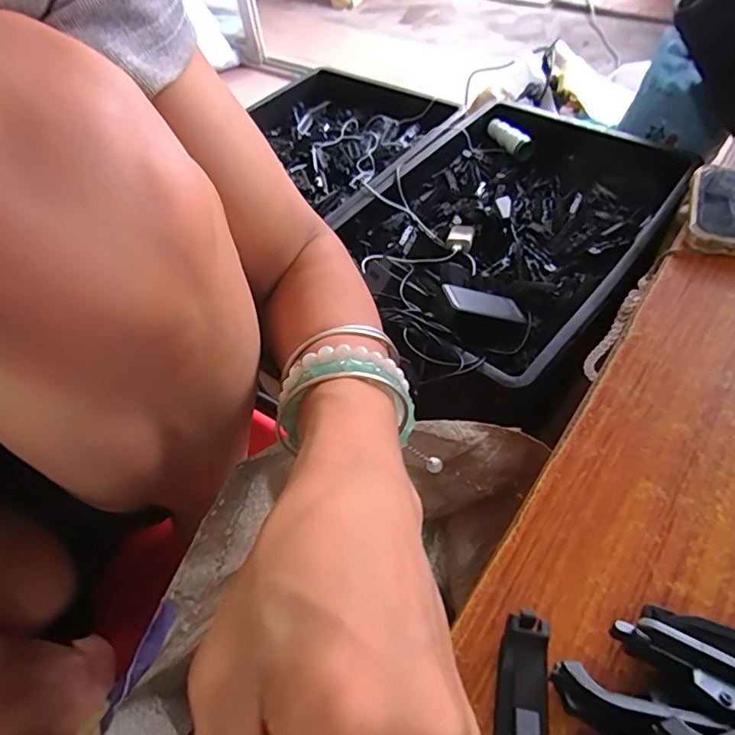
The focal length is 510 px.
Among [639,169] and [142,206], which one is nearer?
[142,206]

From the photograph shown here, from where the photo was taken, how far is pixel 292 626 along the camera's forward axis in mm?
115

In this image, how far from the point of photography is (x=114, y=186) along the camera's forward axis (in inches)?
5.46

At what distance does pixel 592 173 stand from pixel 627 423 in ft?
2.666

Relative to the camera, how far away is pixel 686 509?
230 mm

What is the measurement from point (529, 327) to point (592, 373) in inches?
11.82

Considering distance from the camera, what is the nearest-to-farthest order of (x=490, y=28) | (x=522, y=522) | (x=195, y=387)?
(x=195, y=387), (x=522, y=522), (x=490, y=28)

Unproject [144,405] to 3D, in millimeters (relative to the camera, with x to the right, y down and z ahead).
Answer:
(-82, 14, 189)

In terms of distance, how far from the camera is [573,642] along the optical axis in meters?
0.203

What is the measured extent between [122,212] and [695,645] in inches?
9.28

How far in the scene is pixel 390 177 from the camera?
2.901 feet

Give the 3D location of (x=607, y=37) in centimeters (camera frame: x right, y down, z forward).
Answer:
(83.7, -115.2, 179.3)

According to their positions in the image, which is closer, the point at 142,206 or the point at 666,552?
the point at 142,206

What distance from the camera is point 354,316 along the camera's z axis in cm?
25.7

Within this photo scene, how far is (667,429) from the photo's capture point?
10.02 inches

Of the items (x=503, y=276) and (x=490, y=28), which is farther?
(x=490, y=28)

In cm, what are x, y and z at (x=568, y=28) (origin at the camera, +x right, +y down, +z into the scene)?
(76.0, -127.9, 193.6)

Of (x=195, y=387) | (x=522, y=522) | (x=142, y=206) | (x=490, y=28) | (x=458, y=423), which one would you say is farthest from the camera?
(x=490, y=28)

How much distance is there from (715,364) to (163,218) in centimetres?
27.8

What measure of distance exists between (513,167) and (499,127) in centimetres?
9.9

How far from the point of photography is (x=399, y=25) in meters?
2.089

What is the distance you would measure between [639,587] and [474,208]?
2.450 ft

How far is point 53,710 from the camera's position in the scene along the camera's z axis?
303 millimetres
